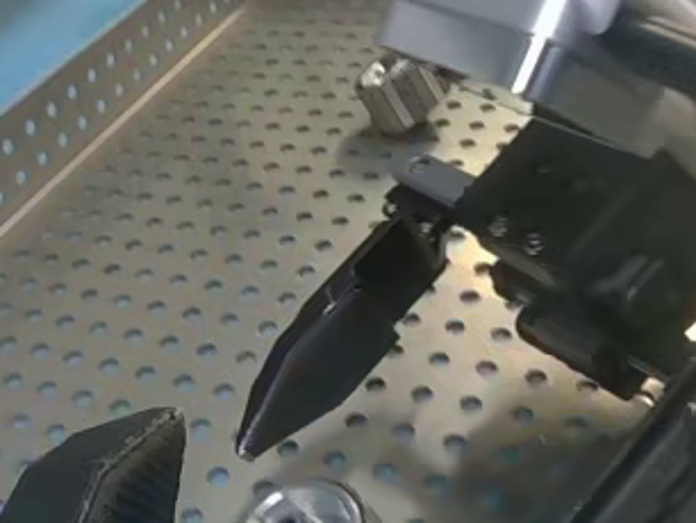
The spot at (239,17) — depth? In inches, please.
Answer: It's roughly 20.1 in from the lens.
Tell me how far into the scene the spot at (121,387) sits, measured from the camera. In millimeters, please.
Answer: 283 mm or so.
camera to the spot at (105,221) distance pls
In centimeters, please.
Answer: 36.6 cm.
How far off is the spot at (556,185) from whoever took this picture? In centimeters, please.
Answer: About 19.1 cm from the camera.
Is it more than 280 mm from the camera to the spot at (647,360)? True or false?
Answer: false
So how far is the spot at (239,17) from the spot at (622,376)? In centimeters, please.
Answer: Straight line: 36.7 cm.
